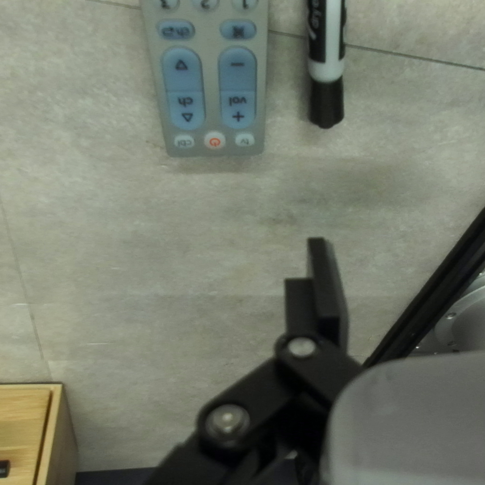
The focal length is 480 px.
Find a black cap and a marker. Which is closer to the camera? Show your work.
Black cap: pixel (326, 91), depth ≈ 22.1 cm
Marker: pixel (326, 37), depth ≈ 19.9 cm
Comparison: 19.9 < 22.1
Answer: marker
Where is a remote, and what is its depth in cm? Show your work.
Pixel: (206, 33)
Edge pixels: (154, 78), (265, 78)
Size in the image = 265 - 154 = 111 px
Physical size ≈ 4.6 cm
Distance from the camera = focal length * physical size / size in the image = 480 * 4.6 / 111 = 19.9 cm
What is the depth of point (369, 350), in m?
0.467
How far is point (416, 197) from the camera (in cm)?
30.6
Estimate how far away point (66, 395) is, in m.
0.458
